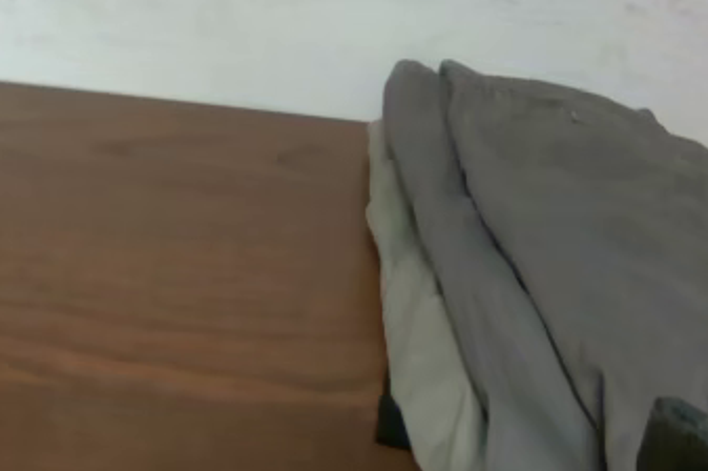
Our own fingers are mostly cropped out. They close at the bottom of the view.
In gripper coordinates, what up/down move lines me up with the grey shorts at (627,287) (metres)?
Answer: 0.105 m down
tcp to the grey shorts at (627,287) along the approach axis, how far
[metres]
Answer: Approximately 0.213 m
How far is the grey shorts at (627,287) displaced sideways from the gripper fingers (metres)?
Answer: 0.156 m to the right
